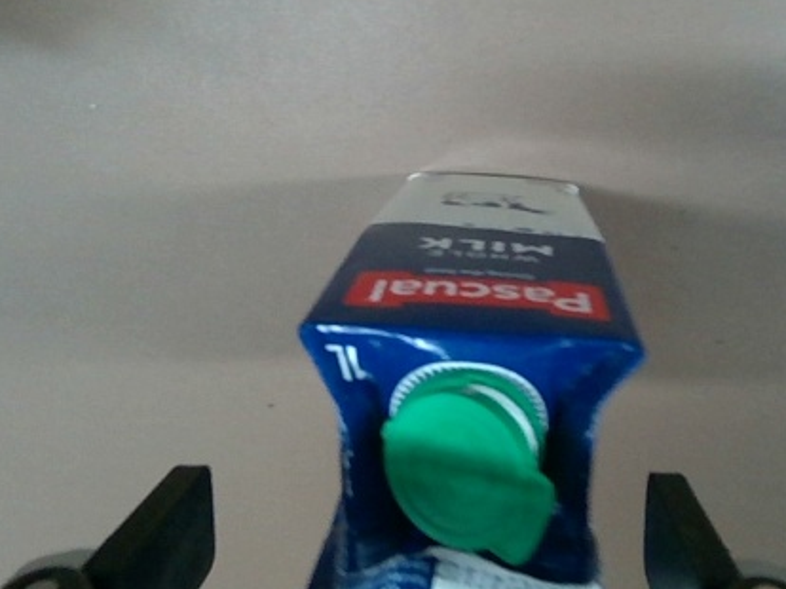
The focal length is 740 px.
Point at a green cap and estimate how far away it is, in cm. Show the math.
Position in the image: (464, 434)
Endpoints: (461, 363), (475, 549)
Size in the image = √((475 - 461)² + (549 - 363)²) = 187 px
Real size ≈ 3.5 cm
Depth = focal length × real size / size in the image = 740 × 3.5 / 187 = 13.9 cm
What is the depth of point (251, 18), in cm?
31.8
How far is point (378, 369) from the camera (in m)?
0.15
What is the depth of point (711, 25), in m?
0.31
